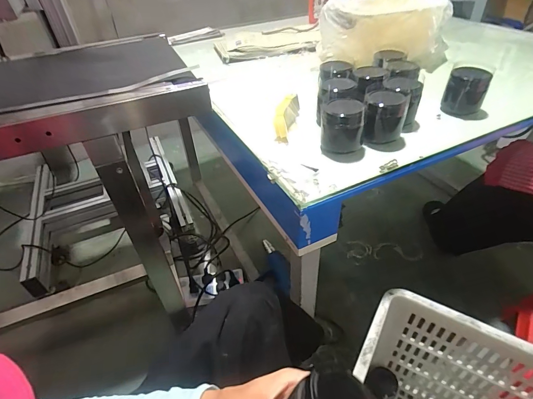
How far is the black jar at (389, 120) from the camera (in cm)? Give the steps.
Edges: (385, 89), (385, 144)
Actual size ≈ 9.0 cm
Size in pixels = 144 - 89 = 55 px
Focal length ≈ 320 px
Depth = focal length · actual size / size in pixels = 320 · 9.0 / 55 = 52.4 cm
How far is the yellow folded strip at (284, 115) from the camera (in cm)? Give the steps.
Edges: (296, 94), (276, 141)
Actual size ≈ 9.2 cm
Size in pixels = √((296 - 276)² + (141 - 94)²) = 51 px
Depth = focal length · actual size / size in pixels = 320 · 9.2 / 51 = 57.7 cm
